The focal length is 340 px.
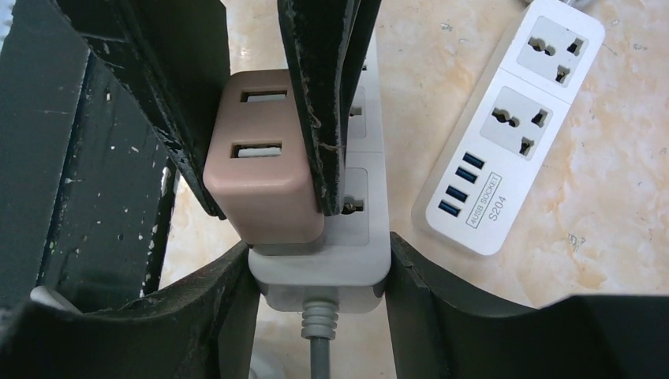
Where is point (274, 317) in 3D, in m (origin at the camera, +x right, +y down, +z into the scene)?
(-0.038, 0.077, 0.211)

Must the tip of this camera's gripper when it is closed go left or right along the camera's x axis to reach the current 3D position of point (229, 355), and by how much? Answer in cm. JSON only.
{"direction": "left", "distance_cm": 2.4}

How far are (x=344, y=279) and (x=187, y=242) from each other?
0.141m

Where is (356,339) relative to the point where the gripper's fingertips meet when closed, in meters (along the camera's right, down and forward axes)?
(0.017, 0.071, 0.063)

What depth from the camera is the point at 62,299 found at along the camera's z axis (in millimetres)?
190

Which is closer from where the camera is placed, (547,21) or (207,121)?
(207,121)

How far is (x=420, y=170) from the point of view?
22.8 cm

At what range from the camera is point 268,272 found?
0.111 meters

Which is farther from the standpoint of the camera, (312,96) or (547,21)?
(547,21)

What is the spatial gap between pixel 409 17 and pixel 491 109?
3.77 inches

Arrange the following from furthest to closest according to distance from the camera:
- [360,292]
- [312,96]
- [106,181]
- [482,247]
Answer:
1. [106,181]
2. [482,247]
3. [360,292]
4. [312,96]

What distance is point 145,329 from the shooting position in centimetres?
5.0

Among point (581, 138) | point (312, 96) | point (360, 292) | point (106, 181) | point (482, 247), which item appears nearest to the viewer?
point (312, 96)

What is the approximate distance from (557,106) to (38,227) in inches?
12.55

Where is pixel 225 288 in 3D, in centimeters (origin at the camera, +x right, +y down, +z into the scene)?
(-2.9, 2.5, 8.9)

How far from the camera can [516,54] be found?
20.0 centimetres

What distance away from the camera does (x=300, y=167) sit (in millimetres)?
78

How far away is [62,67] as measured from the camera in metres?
0.218

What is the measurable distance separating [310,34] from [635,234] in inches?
10.87

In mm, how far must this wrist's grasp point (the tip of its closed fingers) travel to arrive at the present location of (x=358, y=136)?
47

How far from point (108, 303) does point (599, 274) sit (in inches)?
12.40

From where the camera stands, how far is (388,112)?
232 mm

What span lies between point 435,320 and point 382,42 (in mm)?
212

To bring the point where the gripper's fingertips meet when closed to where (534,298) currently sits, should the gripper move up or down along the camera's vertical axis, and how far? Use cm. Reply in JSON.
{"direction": "down", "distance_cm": 4.9}

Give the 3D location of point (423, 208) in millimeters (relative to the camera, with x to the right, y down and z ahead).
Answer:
(52, 10, 199)

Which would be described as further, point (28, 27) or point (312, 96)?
point (28, 27)

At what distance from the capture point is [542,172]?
0.232 metres
